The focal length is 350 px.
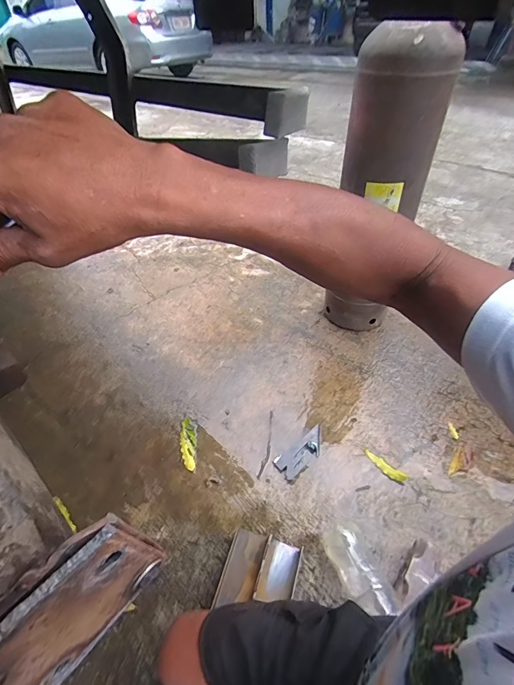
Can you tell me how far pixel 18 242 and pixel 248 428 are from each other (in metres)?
0.884

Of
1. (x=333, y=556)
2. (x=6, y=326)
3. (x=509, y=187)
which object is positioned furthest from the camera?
(x=509, y=187)

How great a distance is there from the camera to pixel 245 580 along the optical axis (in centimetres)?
72.6

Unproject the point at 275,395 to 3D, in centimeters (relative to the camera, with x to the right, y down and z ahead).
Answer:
(6.0, 17.0, 112.7)

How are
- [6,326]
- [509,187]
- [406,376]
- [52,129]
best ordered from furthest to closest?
1. [509,187]
2. [6,326]
3. [406,376]
4. [52,129]

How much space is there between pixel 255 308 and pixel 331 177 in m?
1.474

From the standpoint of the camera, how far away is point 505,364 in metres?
0.239

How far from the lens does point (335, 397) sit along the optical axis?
1100 millimetres

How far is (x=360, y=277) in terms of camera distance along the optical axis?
0.287m

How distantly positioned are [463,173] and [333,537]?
220.4 centimetres

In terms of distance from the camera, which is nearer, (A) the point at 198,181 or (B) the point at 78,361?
(A) the point at 198,181

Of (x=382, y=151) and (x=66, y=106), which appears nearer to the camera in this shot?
(x=66, y=106)

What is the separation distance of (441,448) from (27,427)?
1178 millimetres

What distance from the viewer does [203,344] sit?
4.275 feet

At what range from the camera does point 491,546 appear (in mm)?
251

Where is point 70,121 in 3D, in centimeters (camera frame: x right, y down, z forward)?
(-11.2, -13.3, 21.0)

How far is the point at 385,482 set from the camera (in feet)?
2.937

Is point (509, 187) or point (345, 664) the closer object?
point (345, 664)

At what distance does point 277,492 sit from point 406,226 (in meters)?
0.775

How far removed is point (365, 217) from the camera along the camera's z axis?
0.874 ft

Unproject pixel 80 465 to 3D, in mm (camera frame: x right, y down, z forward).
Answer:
(-485, 340, 962)

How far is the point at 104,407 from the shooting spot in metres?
1.121

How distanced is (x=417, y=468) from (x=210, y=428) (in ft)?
1.895
